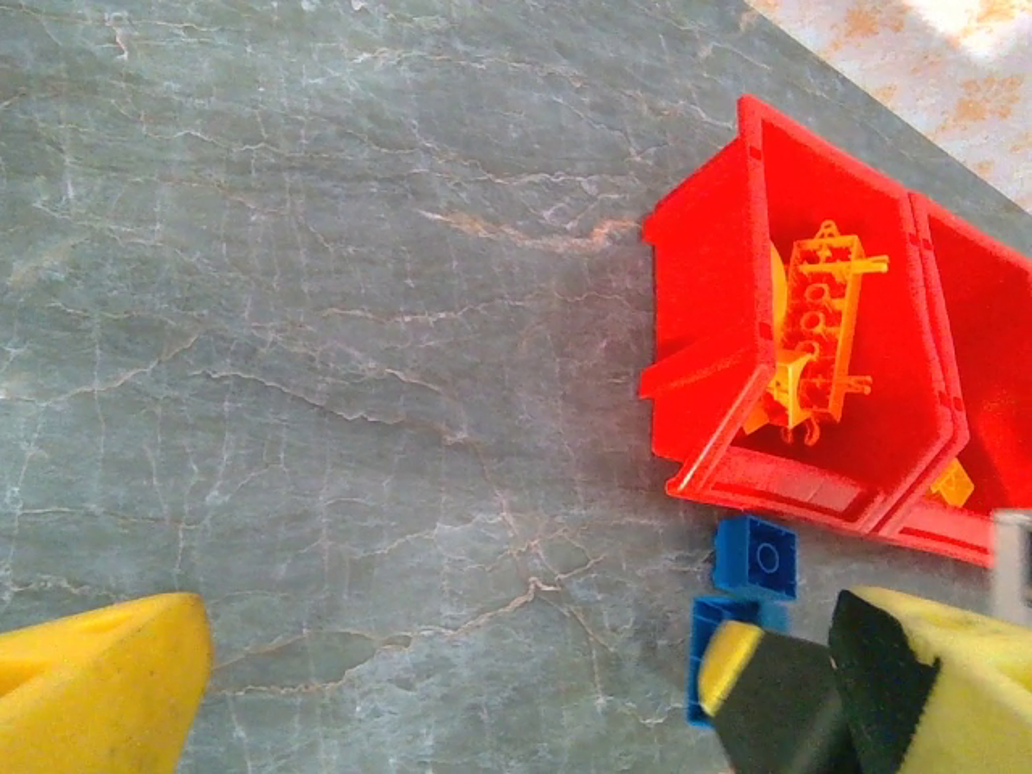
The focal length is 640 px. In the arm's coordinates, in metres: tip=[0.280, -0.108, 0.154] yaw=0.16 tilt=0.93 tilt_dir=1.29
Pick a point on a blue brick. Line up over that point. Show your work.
Blue brick: at (753, 547)
Going straight down, the gripper lands at: (307, 627)
Gap right in the picture ~ 0.189 m
Gap up in the picture ~ 0.032 m
Picture right, in the arm's axes = (cos(yaw), sin(yaw)) = (cos(0.16), sin(0.16)) = (0.987, 0.159)
Picture up, in the arm's axes = (-sin(yaw), cos(yaw)) = (-0.159, 0.987)
Move = gap right * picture right + gap up * picture up = 0.189 * (0.987, 0.159) + 0.032 * (-0.159, 0.987) = (0.181, 0.062) m
Target = tip + move = (0.280, -0.108) + (0.181, 0.062) = (0.461, -0.046) m
Length of the move = sqrt(0.181**2 + 0.062**2) = 0.191 m
Already lined up (within 0.02 m)? 0.191 >= 0.02, so no
